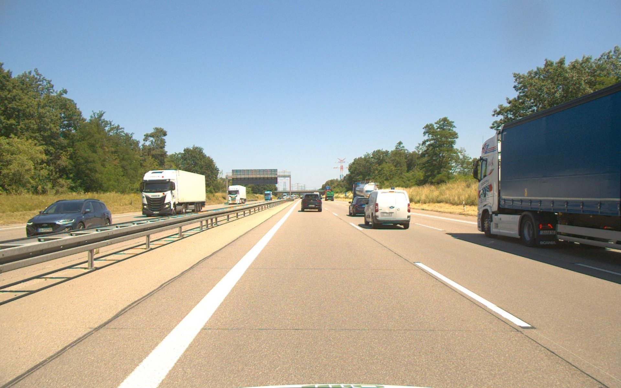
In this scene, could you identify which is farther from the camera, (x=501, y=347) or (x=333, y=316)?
(x=333, y=316)

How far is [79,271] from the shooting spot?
1045cm

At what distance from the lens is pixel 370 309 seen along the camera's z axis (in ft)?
23.2

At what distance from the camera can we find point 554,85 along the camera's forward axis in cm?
5343

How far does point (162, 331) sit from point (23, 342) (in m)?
1.39

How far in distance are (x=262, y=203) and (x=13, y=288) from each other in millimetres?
41048

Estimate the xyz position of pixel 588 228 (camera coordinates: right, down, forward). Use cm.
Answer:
(691, 89, 1320)

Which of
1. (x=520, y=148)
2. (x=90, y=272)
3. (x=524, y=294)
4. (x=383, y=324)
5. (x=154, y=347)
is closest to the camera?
(x=154, y=347)

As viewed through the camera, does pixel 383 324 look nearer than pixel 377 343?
No

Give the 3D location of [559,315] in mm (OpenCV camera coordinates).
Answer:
(3190, 1547, 6831)

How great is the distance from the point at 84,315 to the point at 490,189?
54.7 feet

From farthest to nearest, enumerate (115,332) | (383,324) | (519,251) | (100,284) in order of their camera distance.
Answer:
(519,251) → (100,284) → (383,324) → (115,332)

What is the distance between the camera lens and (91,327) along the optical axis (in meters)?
6.03

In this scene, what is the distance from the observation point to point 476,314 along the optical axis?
22.6ft

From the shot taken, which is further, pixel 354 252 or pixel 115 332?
pixel 354 252

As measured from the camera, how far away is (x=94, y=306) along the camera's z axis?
717 cm

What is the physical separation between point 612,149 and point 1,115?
70.4 meters

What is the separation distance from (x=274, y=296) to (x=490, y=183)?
47.2 feet

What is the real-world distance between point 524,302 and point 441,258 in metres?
5.26

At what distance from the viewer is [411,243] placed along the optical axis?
17147 mm

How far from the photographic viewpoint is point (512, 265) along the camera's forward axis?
38.1 feet

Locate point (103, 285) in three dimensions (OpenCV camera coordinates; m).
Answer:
(-3.56, 1.52, 8.78)

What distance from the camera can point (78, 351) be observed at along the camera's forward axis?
16.8ft
